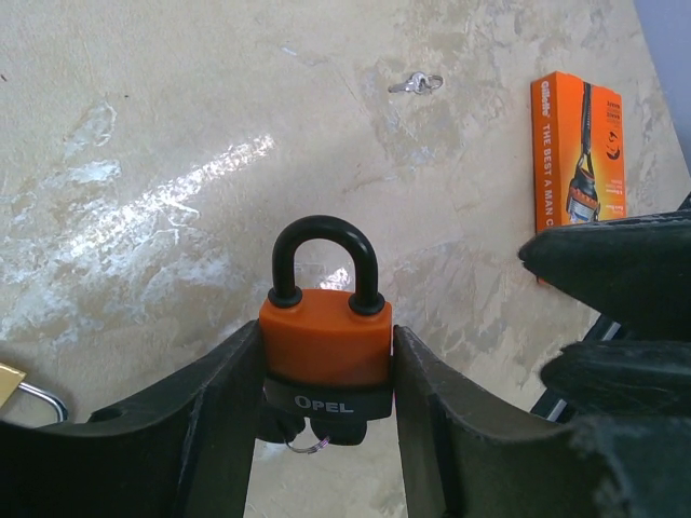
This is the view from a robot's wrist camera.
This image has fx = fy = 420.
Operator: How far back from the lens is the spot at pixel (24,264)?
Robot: Approx. 0.183 m.
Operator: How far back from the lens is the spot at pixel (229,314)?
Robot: Approx. 0.227 m.
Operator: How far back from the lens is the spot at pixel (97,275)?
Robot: Approx. 0.196 m.
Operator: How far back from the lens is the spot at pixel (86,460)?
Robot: Approx. 0.045 m.
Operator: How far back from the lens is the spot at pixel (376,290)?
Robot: Approx. 0.131 m.
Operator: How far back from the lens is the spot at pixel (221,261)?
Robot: Approx. 0.226 m.
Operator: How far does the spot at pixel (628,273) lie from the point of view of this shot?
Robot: Approx. 0.126 m.
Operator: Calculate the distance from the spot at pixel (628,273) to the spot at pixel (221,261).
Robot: Approx. 0.183 m.
